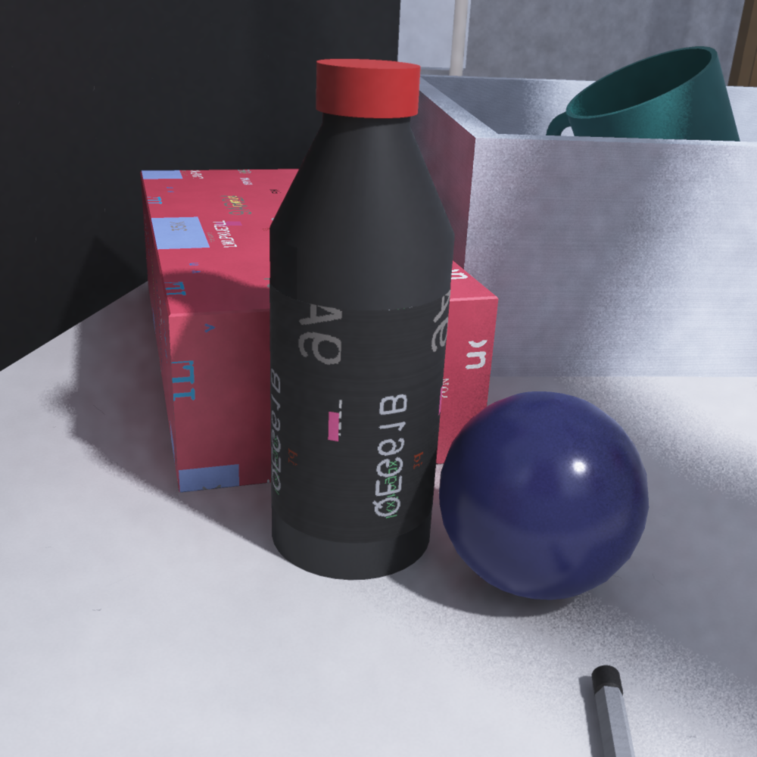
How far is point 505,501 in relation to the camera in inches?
9.94

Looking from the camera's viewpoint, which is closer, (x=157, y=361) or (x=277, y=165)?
(x=157, y=361)

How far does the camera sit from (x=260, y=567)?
294mm

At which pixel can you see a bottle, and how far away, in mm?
(358, 331), 253 mm

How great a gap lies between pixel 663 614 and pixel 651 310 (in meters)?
0.200

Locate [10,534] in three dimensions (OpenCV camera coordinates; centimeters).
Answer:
(-12.9, 5.5, 30.5)

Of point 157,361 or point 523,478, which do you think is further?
point 157,361

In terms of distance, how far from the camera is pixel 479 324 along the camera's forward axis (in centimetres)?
34.0

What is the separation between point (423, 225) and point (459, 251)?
18.7 centimetres

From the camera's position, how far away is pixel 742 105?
0.689 metres

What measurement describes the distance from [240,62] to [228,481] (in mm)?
555

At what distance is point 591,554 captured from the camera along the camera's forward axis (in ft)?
0.830

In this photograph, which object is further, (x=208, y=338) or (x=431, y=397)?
(x=208, y=338)

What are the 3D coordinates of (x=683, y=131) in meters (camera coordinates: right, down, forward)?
(0.169, -0.137, 0.480)

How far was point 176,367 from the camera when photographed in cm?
31.2

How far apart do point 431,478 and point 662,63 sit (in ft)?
1.212

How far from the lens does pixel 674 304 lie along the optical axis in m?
0.441

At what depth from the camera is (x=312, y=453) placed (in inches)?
10.76
